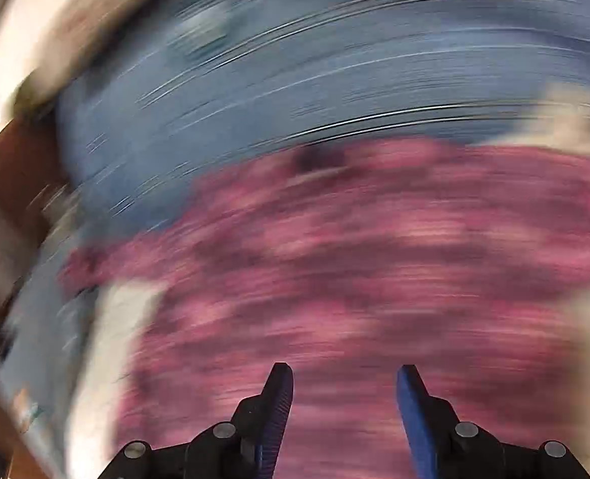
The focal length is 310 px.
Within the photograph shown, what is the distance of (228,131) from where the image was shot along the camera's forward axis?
17.56 inches

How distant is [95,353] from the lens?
40.2 cm

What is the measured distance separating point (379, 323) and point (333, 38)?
34.2 centimetres

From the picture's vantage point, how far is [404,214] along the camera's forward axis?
27.0 cm

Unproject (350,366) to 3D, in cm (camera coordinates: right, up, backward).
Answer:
(3.8, -9.0, -20.3)

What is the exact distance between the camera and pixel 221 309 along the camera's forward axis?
11.86 inches

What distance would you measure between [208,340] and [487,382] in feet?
0.800

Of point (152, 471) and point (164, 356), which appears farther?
point (164, 356)

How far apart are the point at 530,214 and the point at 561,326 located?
0.336 feet

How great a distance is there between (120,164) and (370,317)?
1.908 ft

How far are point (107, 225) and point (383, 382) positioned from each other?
661 millimetres

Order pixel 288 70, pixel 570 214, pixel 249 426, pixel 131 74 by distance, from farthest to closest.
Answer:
1. pixel 131 74
2. pixel 288 70
3. pixel 570 214
4. pixel 249 426

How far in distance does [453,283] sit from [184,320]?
0.895 ft

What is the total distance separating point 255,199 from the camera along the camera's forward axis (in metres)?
0.389

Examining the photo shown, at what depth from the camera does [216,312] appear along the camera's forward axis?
0.302 metres

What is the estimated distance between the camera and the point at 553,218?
7.38 inches

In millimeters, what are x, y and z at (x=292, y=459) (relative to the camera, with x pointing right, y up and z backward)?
(-7, -148, -173)

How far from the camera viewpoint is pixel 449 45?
0.913 ft

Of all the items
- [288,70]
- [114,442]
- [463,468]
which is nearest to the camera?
[463,468]

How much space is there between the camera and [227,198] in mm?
421

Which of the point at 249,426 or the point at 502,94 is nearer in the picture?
the point at 249,426

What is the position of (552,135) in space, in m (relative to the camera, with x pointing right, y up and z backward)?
(0.269, 0.130, -0.238)

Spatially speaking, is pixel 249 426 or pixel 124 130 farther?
pixel 124 130
